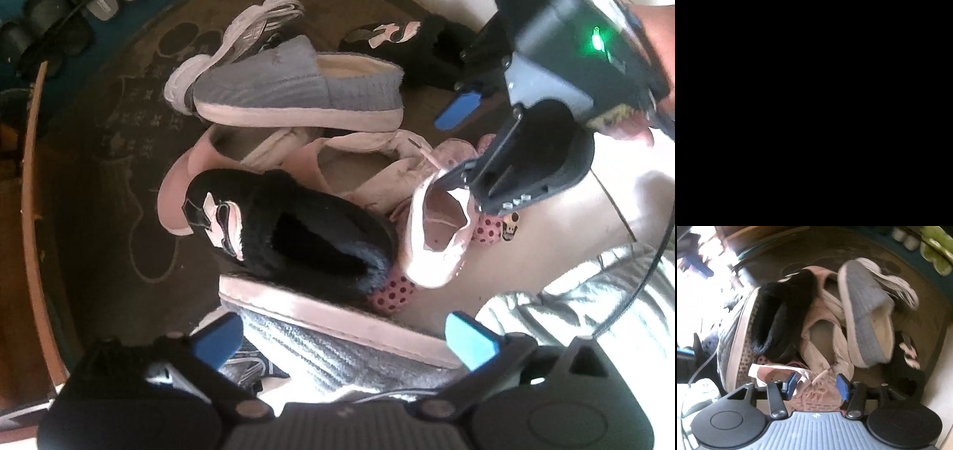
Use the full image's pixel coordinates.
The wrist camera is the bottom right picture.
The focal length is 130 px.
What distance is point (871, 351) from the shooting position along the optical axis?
8.89 inches

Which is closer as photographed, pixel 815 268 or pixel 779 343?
pixel 779 343

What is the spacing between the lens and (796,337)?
0.733 feet

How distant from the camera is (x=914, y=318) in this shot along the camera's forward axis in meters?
0.352

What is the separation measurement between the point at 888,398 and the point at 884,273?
552mm

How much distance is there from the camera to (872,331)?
21.4 centimetres

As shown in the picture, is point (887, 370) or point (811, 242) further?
point (811, 242)

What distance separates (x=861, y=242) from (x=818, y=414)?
83.0 centimetres

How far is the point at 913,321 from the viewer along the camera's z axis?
34.6 cm

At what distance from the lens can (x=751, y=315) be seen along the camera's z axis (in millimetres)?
211

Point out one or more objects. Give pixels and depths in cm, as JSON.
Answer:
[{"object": "small pink shoe", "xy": [815, 391], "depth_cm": 17.8}]

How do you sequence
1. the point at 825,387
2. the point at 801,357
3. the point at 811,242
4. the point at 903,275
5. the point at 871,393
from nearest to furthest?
1. the point at 871,393
2. the point at 825,387
3. the point at 801,357
4. the point at 903,275
5. the point at 811,242

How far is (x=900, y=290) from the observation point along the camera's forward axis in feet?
0.908

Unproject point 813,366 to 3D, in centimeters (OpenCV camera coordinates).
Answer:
(-0.7, 4.0, 24.4)

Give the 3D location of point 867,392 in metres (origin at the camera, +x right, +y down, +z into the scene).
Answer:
(0.035, 0.032, 0.080)

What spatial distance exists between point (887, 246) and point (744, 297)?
0.836 meters

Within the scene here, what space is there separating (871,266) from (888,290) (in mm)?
100

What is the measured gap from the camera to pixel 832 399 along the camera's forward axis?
0.194m
